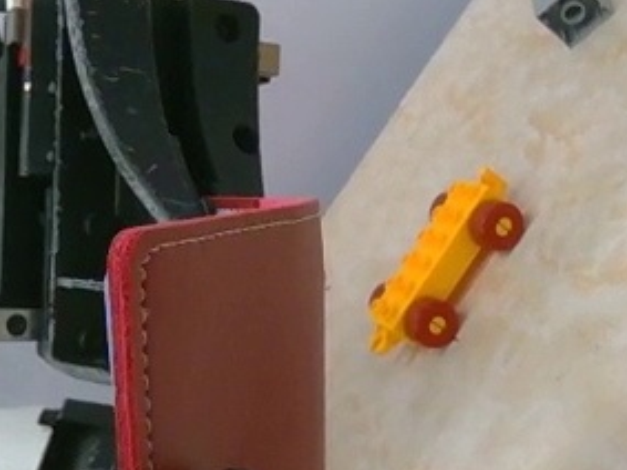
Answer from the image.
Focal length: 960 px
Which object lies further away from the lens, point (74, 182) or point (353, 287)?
Point (353, 287).
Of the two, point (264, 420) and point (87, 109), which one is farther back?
Point (87, 109).
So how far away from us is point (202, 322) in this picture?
138 millimetres.
